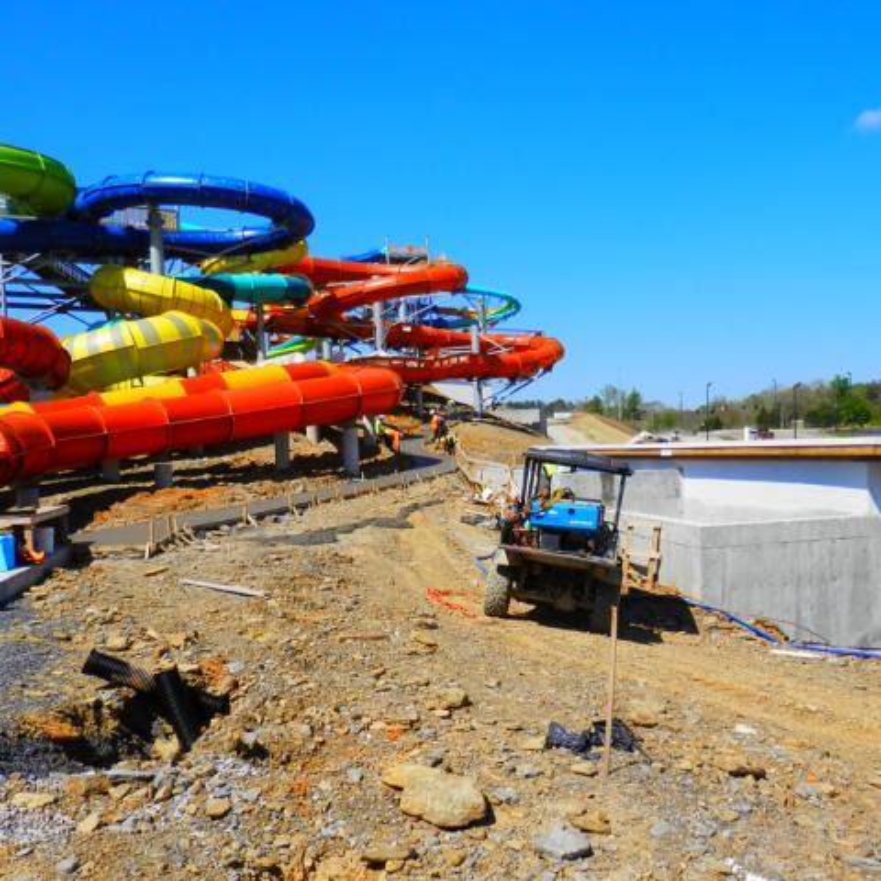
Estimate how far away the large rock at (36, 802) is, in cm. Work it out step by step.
Edges: (11, 800), (55, 801)
Physical span ≈ 33.4 cm
Apparent span = √((55 − 11)² + (801 − 800)²) = 44 px
Focal length ≈ 780 px
Distance from the camera = focal length × physical span / apparent span = 780 × 33.4 / 44 = 592.1 cm
